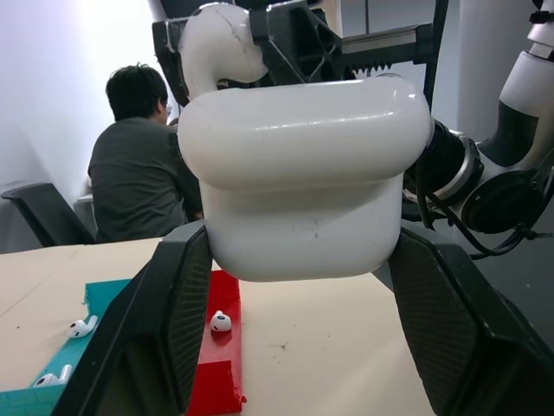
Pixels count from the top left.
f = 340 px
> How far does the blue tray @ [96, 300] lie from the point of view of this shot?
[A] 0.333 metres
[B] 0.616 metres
A
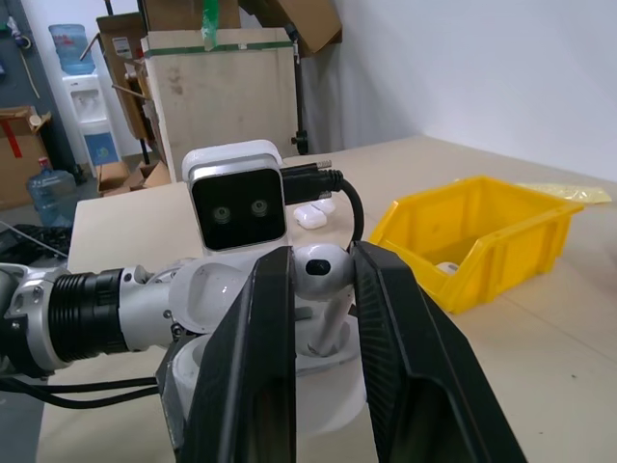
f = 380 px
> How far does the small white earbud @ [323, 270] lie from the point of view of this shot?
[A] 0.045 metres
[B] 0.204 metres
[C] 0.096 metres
C
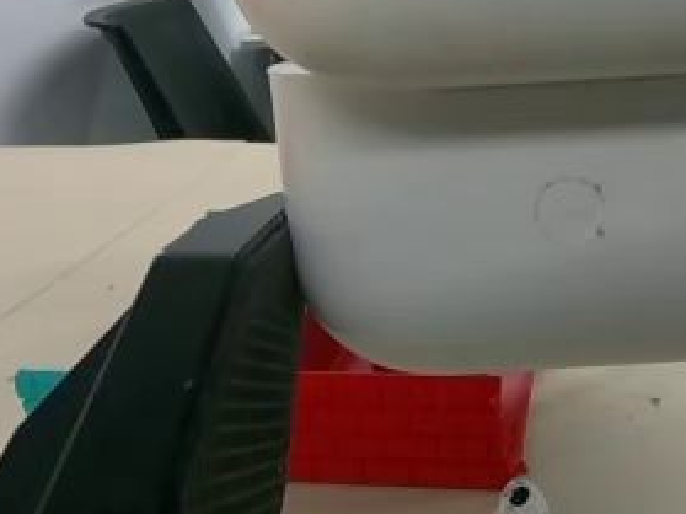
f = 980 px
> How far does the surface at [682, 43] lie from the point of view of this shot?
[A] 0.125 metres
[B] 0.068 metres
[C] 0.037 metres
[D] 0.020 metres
B
